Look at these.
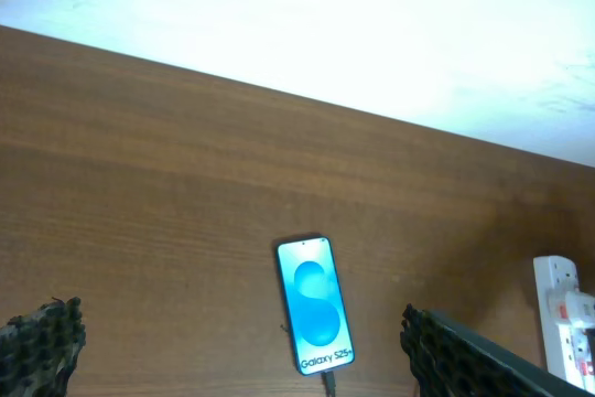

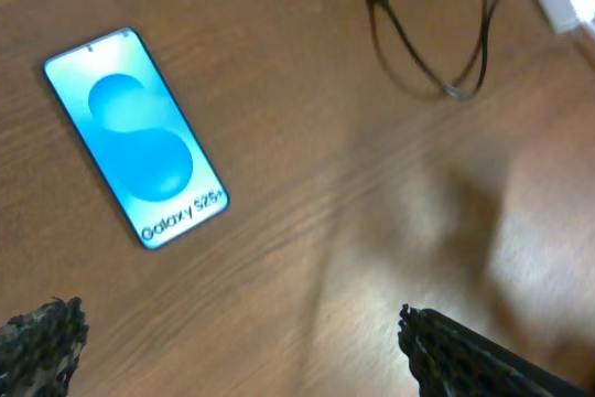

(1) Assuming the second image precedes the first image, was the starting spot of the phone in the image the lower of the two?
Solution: no
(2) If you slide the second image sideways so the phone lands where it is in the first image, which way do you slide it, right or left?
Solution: right
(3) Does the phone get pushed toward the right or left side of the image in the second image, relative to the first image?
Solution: left
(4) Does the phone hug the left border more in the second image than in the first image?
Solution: yes
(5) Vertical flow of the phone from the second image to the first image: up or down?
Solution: down
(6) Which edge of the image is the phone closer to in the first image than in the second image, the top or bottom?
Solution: bottom
